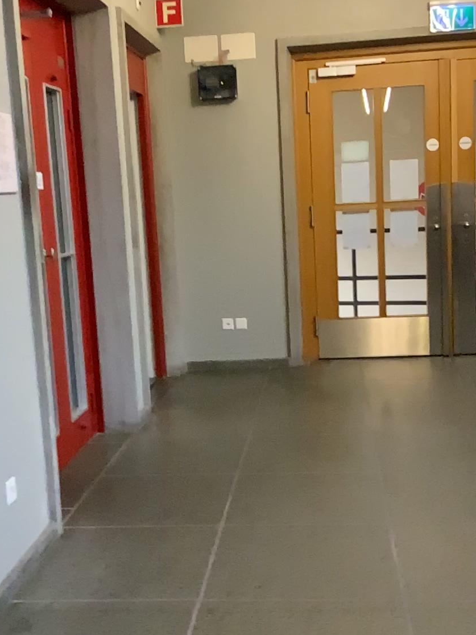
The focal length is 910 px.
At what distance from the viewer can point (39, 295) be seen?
3865 mm

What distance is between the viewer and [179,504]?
3.99 metres

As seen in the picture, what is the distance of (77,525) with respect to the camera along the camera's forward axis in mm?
3797

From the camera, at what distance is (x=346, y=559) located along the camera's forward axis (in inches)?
132

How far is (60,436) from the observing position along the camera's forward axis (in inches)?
181

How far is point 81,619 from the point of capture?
298 centimetres
